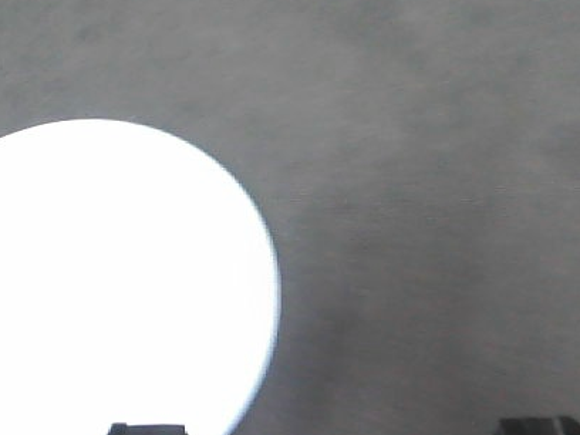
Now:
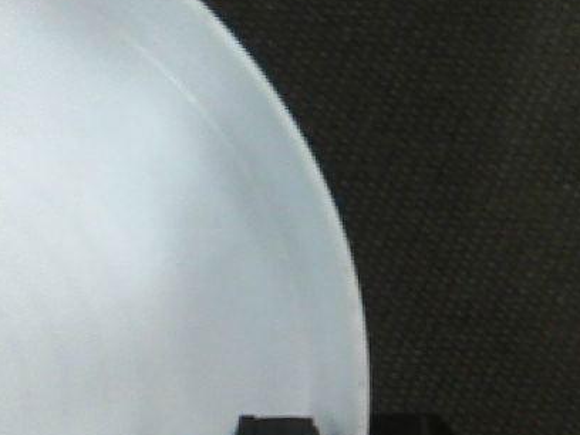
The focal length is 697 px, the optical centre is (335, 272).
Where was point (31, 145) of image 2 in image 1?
[127, 227]
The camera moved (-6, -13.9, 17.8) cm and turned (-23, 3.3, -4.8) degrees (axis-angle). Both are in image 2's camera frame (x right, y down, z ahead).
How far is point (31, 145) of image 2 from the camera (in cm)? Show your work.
Match in image 1: (127, 227)
Lens distortion: small
Corrected for the turn = (127, 227) rotated by (23, -3.3, 4.8) degrees = (71, -106)
Parallax in y = -106 - 145 = -251 px
Pixels from centre = -106 - 272 = -378 px
Depth = (focal length * move down - pixels from centre * move ahead) / parallax = (697 * (-13.9) - (-378) * 17.8) / (-251) = (-9688.3 - (-6728.4)) / (-251) = -2959.9 / (-251) = 11.8 cm
